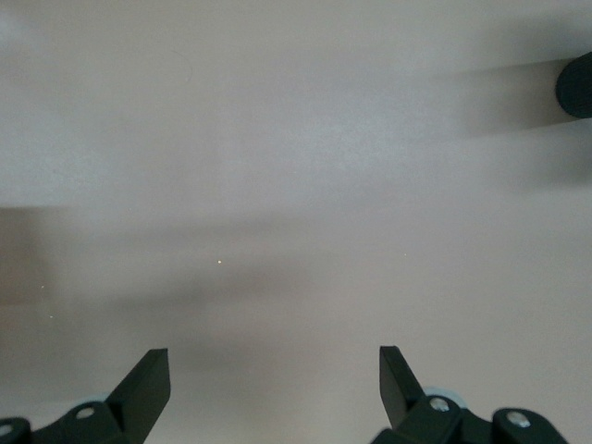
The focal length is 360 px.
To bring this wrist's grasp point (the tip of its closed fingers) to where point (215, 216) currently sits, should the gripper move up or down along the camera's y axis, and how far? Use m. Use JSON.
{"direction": "up", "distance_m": 0.071}

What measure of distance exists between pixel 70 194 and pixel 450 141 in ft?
2.062

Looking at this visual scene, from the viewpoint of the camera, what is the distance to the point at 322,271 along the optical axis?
601mm

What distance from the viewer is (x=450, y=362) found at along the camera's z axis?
618 millimetres

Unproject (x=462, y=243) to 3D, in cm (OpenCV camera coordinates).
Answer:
(27.3, 3.4, 59.1)

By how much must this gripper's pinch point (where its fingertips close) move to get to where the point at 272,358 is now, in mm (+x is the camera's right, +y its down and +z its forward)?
(-34, 175, 458)

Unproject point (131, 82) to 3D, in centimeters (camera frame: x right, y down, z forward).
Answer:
(-26.6, -22.5, 56.8)

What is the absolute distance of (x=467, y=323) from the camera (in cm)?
60.8

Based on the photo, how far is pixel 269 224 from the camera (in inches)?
23.32

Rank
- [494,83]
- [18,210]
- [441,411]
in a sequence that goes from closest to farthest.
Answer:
[441,411] < [494,83] < [18,210]

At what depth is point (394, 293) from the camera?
0.604 m

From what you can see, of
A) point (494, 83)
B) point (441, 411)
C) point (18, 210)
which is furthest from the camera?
point (18, 210)

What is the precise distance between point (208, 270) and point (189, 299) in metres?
0.062

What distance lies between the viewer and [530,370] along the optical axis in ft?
2.025

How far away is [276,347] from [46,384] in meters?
0.420

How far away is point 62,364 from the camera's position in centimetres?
63.1

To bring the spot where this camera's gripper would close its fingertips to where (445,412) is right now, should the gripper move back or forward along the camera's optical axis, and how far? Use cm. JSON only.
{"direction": "back", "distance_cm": 6.0}

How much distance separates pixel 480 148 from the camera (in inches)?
22.49

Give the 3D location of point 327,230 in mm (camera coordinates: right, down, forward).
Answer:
(49, 12, 592)

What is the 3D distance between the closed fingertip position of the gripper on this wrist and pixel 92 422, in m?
0.079

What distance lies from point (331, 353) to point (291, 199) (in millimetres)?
276

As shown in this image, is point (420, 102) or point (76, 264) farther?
point (76, 264)

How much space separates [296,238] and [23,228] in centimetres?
46.3

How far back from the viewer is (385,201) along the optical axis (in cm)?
58.5

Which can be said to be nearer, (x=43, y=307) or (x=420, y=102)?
(x=420, y=102)

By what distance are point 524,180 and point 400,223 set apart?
0.213m

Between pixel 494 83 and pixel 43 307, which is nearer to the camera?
pixel 494 83
